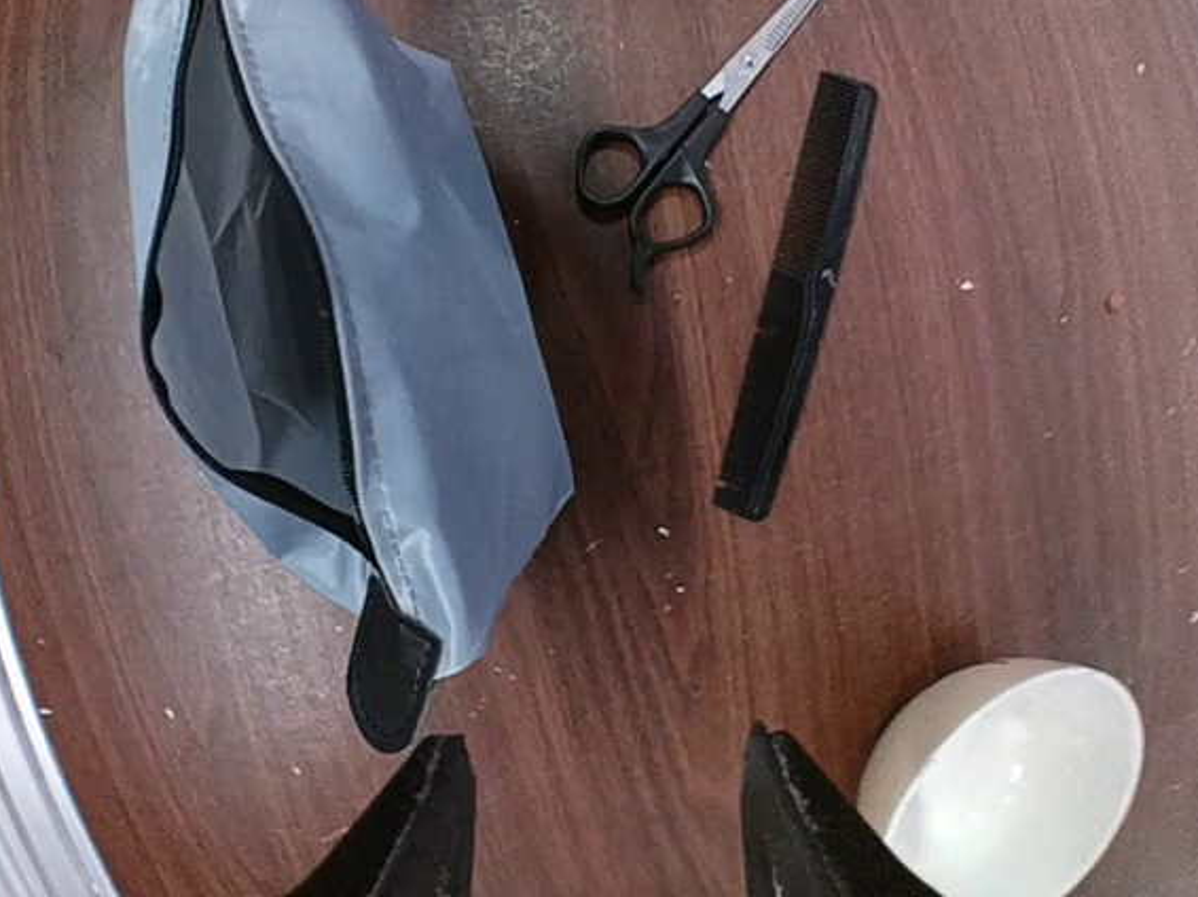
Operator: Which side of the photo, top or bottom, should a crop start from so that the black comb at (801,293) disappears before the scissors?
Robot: Bottom
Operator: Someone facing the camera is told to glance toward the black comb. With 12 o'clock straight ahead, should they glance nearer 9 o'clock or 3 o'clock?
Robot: 9 o'clock
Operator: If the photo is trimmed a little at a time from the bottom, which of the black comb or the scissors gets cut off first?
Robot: The black comb
